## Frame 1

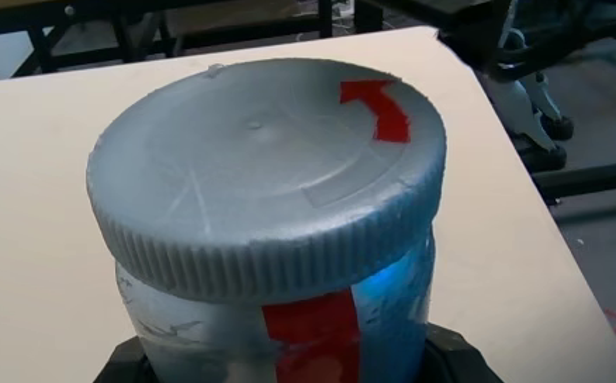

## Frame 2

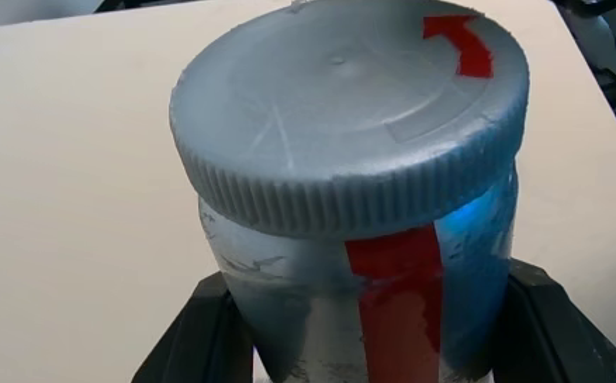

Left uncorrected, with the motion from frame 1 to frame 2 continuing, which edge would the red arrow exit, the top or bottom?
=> top
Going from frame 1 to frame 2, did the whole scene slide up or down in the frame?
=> up
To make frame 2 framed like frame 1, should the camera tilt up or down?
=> up
